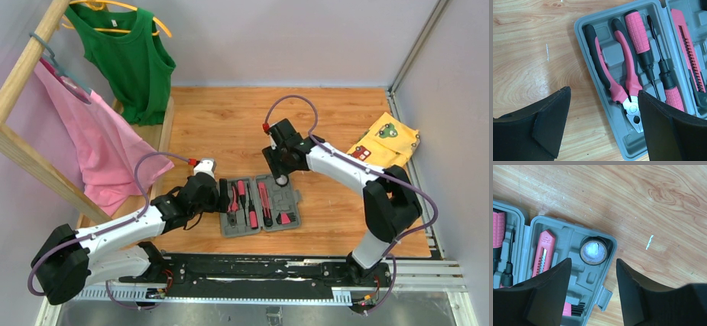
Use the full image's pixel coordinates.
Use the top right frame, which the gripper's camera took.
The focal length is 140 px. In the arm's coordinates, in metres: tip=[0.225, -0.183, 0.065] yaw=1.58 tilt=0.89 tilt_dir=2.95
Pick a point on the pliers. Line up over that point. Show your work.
Pliers: at (611, 82)
Where the gripper would land: (596, 87)
Gap right in the image: about 0.019 m
Gap up in the image: about 0.008 m
Image right, in the arm's axes = (cos(yaw), sin(yaw)) = (cos(1.58), sin(1.58)) = (-0.009, 1.000)
Image up, in the arm's axes = (-sin(yaw), cos(yaw)) = (-1.000, -0.009)
Move = gap right * image right + gap up * image up = 0.019 * (-0.009, 1.000) + 0.008 * (-1.000, -0.009) = (-0.008, 0.019) m
Target = tip + move = (0.225, -0.183) + (-0.008, 0.019) = (0.217, -0.164) m
Distance to move = sqrt((-0.008)^2 + 0.019^2) = 0.021 m
Already lined up (within 0.02 m)? 0.021 >= 0.02, so no
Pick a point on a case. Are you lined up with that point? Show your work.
Case: at (579, 34)
Where the gripper would land: (596, 87)
Gap right in the image: about -0.024 m
Gap up in the image: about 0.067 m
Image right, in the arm's axes = (cos(yaw), sin(yaw)) = (cos(1.58), sin(1.58)) = (-0.009, 1.000)
Image up, in the arm's axes = (-sin(yaw), cos(yaw)) = (-1.000, -0.009)
Move = gap right * image right + gap up * image up = -0.024 * (-0.009, 1.000) + 0.067 * (-1.000, -0.009) = (-0.067, -0.025) m
Target = tip + move = (0.225, -0.183) + (-0.067, -0.025) = (0.158, -0.208) m
Distance to move = sqrt((-0.067)^2 + (-0.025)^2) = 0.072 m
Lined up (within 0.02 m)? 0.072 >= 0.02, so no
